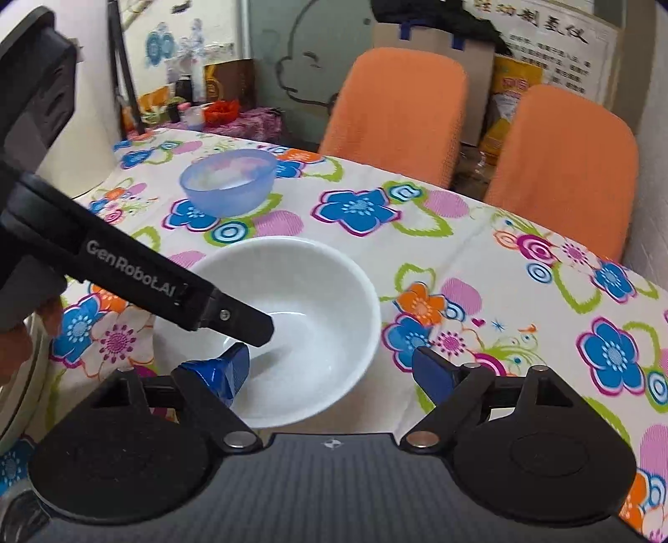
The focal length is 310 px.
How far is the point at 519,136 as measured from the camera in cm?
58.0

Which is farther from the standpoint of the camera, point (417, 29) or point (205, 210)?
point (417, 29)

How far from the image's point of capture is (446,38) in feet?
2.438

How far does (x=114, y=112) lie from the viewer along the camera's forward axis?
56.2 cm

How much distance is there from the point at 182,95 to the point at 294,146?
97.2 cm

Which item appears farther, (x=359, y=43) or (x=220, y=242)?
(x=359, y=43)

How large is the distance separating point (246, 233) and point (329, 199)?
0.098m

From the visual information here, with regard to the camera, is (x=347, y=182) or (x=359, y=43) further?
(x=359, y=43)

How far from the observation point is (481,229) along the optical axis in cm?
29.1

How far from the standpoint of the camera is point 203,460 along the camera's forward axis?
0.046 m

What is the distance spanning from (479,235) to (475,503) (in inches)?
11.13

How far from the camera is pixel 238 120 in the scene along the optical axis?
4.420ft

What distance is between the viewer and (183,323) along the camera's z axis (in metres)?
0.105

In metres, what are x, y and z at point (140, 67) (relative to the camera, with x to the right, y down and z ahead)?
(-1.728, -1.835, 1.907)

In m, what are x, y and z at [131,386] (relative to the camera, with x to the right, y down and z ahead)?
(-0.056, 0.031, 0.068)

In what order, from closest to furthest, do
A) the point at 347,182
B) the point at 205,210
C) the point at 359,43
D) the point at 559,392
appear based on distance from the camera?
the point at 559,392
the point at 205,210
the point at 347,182
the point at 359,43

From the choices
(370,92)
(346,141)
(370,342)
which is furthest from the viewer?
(346,141)

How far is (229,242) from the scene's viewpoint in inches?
10.63

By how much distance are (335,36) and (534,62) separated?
872 mm

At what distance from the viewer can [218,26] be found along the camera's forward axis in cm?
135.5

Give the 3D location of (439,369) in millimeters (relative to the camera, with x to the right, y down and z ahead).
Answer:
(38, 35, 106)

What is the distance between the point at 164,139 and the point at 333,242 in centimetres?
48.0

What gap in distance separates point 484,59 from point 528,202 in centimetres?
51.8
